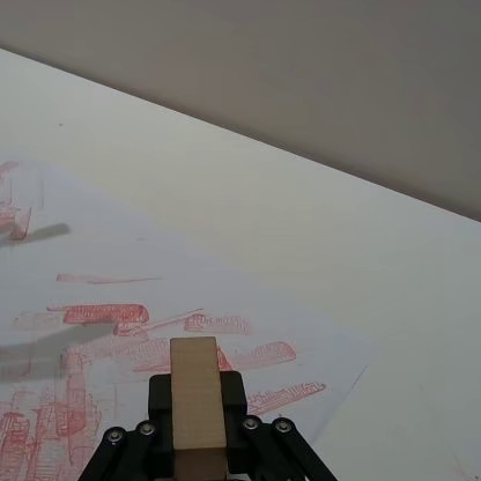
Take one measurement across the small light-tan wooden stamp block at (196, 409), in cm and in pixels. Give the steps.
True span ~ 1.7 cm
Edge pixels: (172, 410), (224, 408)
Apparent span = sqrt((224 - 172)**2 + (410 - 408)**2) = 52 px
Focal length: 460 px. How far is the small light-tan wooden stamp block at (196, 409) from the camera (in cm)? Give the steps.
Distance from the camera = focal length * true span / apparent span = 460 * 1.7 / 52 = 15.0 cm
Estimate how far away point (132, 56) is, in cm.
43.5
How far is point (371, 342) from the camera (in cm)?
22.4
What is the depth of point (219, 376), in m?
0.156
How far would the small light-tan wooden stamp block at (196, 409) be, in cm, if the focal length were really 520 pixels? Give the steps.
Distance from the camera = focal length * true span / apparent span = 520 * 1.7 / 52 = 17.0 cm
